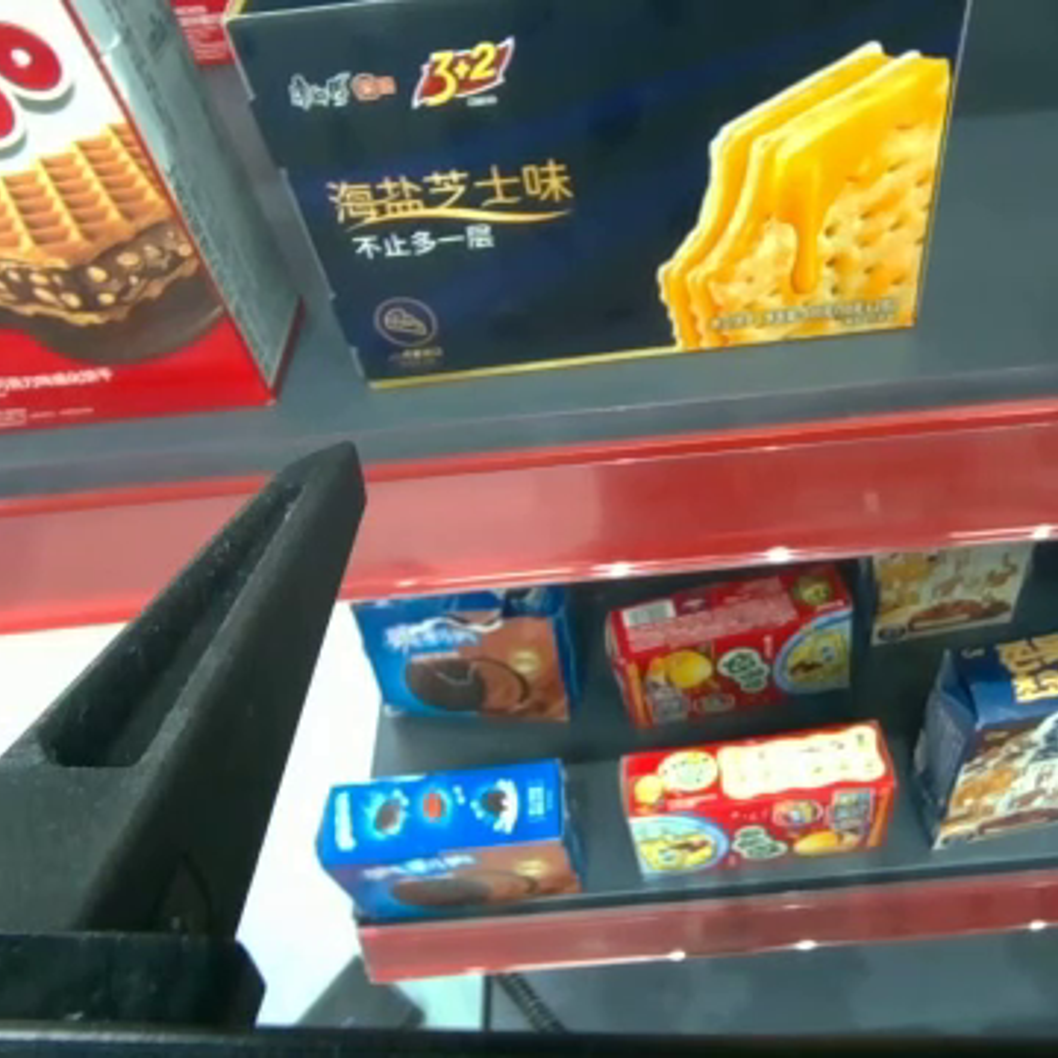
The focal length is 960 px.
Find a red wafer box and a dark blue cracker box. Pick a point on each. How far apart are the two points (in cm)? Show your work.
Red wafer box: pixel (10, 204), depth ≈ 21.0 cm
Dark blue cracker box: pixel (601, 177), depth ≈ 22.3 cm
Difference in the image plane ≈ 13.1 cm
Depth difference = 22.3 − 21.0 = 1.3 cm
Distance = √(difference in the image plane² + depth difference²) = √(13.1² + 1.3²) = 13.2 cm
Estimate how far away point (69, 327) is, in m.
0.239
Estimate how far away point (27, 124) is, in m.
0.197
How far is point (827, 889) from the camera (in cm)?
53.5
